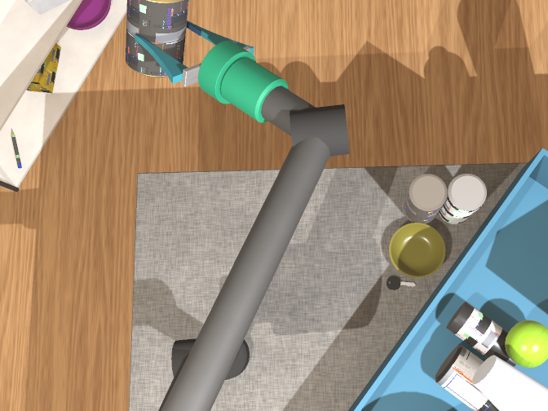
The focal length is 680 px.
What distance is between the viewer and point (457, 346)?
1022 millimetres

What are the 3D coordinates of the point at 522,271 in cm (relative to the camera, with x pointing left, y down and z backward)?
(-38.1, 10.1, -103.0)

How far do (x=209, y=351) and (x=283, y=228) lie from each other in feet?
0.47

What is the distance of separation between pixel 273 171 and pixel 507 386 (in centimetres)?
48.2

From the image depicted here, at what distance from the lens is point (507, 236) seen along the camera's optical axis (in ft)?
3.42

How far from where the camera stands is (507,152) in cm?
166.6

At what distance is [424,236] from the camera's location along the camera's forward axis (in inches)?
41.51

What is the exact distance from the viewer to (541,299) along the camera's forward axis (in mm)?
1019

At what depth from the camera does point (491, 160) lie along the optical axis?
1668mm

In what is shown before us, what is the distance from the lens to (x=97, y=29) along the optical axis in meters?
1.85

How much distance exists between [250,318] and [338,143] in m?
0.21

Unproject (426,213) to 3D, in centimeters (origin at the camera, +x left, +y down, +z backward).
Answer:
(-21.5, 1.1, -95.5)

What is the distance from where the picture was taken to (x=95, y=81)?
1838 millimetres

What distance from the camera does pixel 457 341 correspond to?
1.02 meters

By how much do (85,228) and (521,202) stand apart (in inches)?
44.60

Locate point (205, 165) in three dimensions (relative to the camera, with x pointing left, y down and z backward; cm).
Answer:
(17.5, -10.2, -175.8)
